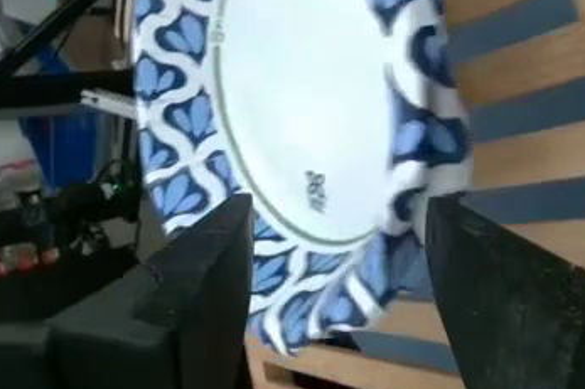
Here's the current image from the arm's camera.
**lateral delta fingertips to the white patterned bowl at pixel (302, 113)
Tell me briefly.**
Should be 0.7 centimetres to the left.

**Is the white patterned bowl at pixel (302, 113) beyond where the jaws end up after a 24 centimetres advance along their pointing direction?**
No.

